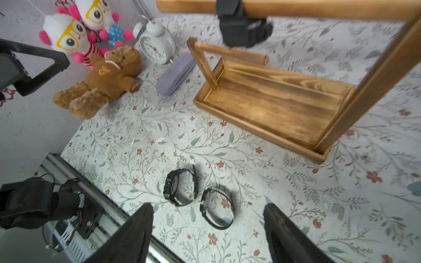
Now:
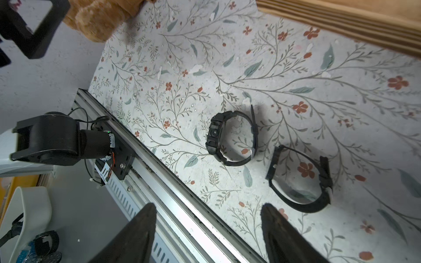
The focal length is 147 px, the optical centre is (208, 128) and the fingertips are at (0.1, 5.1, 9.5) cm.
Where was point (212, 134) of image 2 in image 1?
[167, 184]
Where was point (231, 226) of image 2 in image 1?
[181, 258]
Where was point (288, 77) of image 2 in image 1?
[213, 147]
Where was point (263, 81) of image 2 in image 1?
[201, 149]
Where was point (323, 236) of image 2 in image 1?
[236, 246]
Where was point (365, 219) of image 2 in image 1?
[254, 228]
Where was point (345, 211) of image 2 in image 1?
[245, 226]
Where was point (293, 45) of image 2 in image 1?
[215, 129]
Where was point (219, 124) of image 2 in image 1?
[172, 177]
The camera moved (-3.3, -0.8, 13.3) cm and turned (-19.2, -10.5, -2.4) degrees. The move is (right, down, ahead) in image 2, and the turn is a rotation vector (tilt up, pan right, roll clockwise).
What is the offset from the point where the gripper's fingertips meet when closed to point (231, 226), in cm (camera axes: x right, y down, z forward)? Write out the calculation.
Match in image 1: (181, 258)
Lens distortion: small, but non-square pixels can throw off triangulation
Depth: about 21.1 cm
Right of the camera: about 3.2 cm
Down from the camera: about 13.1 cm
From the fingertips = (right, down, depth) - fingertips = (3.2, 13.1, 21.1) - (0.1, 5.1, 9.5) = (3.1, 8.0, 11.6) cm
Between the fingers? no
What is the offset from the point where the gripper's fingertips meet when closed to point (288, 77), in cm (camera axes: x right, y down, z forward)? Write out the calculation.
Match in image 1: (213, 147)
Lens distortion: small
Without the rotation = (213, 147) rotated by (19.2, 10.5, 2.4) degrees = (241, 98)
Parallax in x = 241 - 288 = -47 px
Pixels from centre = 241 - 208 = 33 px
Depth = (focal length * move right - pixels from centre * move ahead) / parallax = (147 * (-3.3) - 33 * 13.3) / (-47) = (-485.1 - 438.9) / (-47) = -924 / (-47) = 19.7 cm
Right of the camera: about 10.6 cm
Down from the camera: about -6.4 cm
From the fingertips = (right, down, depth) - fingertips = (10.6, -6.4, 19.7) - (0.1, 5.1, 9.5) = (10.5, -11.5, 10.2) cm
Between the fingers? no
